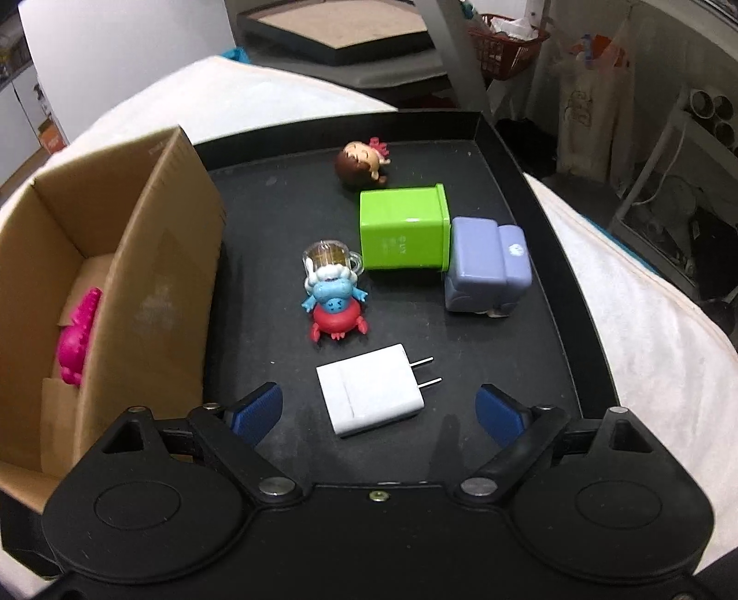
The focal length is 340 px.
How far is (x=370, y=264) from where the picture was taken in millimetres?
189

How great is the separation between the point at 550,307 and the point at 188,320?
0.209 m

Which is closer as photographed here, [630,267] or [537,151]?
[630,267]

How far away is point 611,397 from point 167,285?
22.4 cm

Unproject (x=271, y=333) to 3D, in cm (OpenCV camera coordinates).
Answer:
(-6.2, 1.7, 19.0)

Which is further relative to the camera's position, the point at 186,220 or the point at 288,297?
the point at 288,297

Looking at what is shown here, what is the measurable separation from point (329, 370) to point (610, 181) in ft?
1.819

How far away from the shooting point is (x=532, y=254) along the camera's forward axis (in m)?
0.218

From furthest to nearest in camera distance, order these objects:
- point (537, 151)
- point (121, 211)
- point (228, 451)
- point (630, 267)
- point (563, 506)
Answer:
1. point (537, 151)
2. point (630, 267)
3. point (121, 211)
4. point (228, 451)
5. point (563, 506)

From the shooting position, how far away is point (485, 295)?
0.176 m

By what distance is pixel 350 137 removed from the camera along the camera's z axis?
264 millimetres

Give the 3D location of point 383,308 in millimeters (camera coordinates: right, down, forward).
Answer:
(3, 3, 198)

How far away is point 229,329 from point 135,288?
83mm

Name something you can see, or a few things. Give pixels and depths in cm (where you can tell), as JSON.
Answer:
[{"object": "white charger", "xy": [369, 393], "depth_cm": 15.5}, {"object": "black tray", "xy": [544, 259], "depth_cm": 20.4}, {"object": "lilac block", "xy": [487, 270], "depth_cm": 16.6}, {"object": "tiny clear mug", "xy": [330, 256]}, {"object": "green cube", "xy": [401, 229], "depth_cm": 17.6}]

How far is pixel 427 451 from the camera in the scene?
158 mm

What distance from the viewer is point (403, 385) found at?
158 mm

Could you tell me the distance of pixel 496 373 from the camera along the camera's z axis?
179 millimetres

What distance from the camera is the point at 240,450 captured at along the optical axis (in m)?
0.067
